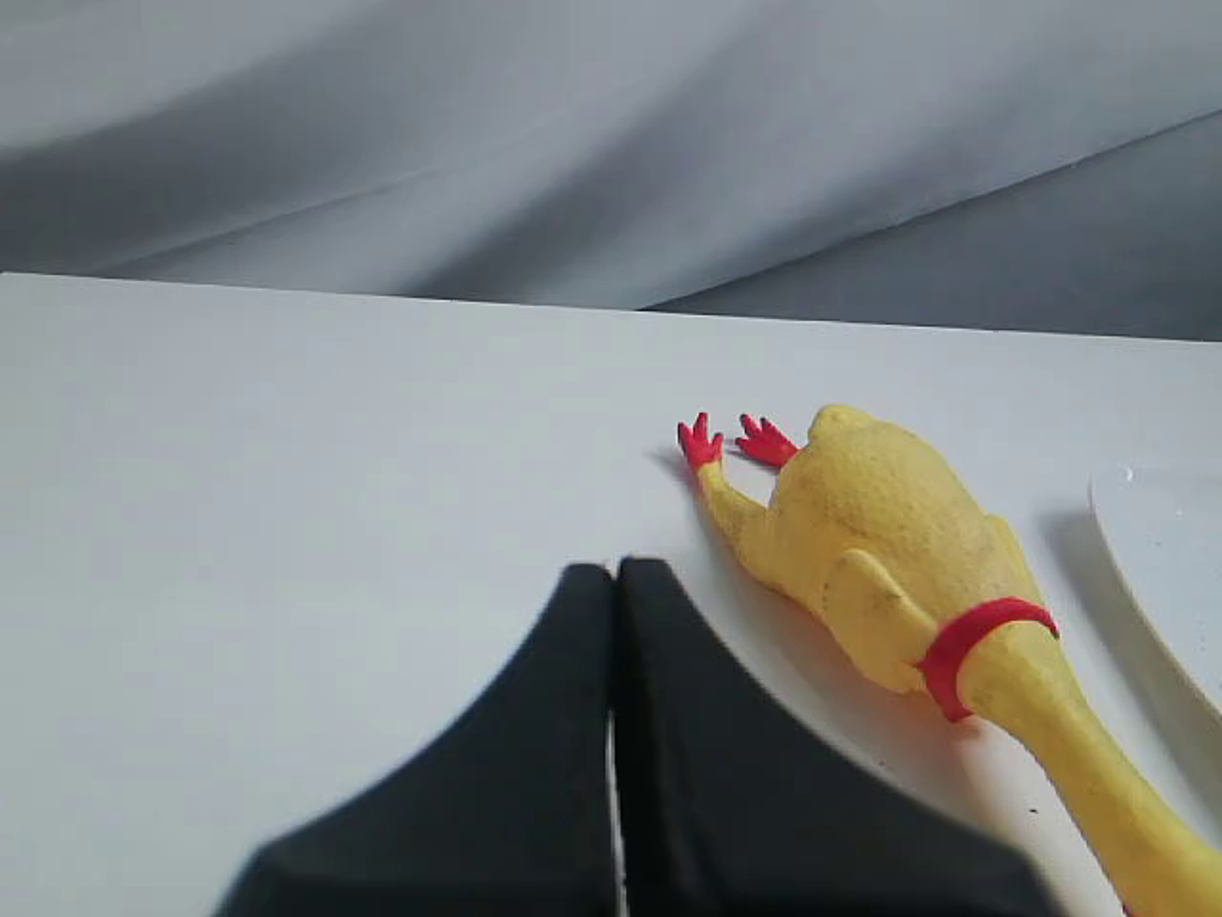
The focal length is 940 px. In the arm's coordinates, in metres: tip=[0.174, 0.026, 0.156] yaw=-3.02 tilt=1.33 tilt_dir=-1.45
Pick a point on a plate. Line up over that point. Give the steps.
Plate: at (1169, 574)
Spot straight below the gripper: below the picture
Gap right in the picture ≈ 0.249 m
Gap up in the picture ≈ 0.223 m
Picture right, in the arm's axes = (cos(yaw), sin(yaw)) = (cos(-3.02), sin(-3.02)) = (-0.993, -0.121)
Picture up, in the arm's axes = (-sin(yaw), cos(yaw)) = (0.121, -0.993)
Move = gap right × picture right + gap up × picture up = 0.249 × (-0.993, -0.121) + 0.223 × (0.121, -0.993) = (-0.220, -0.252) m
Goal = tip + move = (0.174, 0.026) + (-0.220, -0.252) = (-0.046, -0.226) m
Length of the move = √((-0.220)² + (-0.252)²) = 0.335 m
Lined up to begin with (within 0.02 m)? 0.335 ≥ 0.02, so no
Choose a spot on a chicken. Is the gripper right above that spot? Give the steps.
Chicken: at (890, 545)
Spot straight below the gripper: below the picture
Gap right in the picture ≈ 0.104 m
Gap up in the picture ≈ 0.173 m
Picture right, in the arm's axes = (cos(yaw), sin(yaw)) = (cos(-3.02), sin(-3.02)) = (-0.993, -0.121)
Picture up, in the arm's axes = (-sin(yaw), cos(yaw)) = (0.121, -0.993)
Move = gap right × picture right + gap up × picture up = 0.104 × (-0.993, -0.121) + 0.173 × (0.121, -0.993) = (-0.082, -0.184) m
Goal = tip + move = (0.174, 0.026) + (-0.082, -0.184) = (0.092, -0.158) m
Length of the move = √((-0.082)² + (-0.184)²) = 0.201 m
Lined up (within 0.02 m)? 0.201 ≥ 0.02, so no
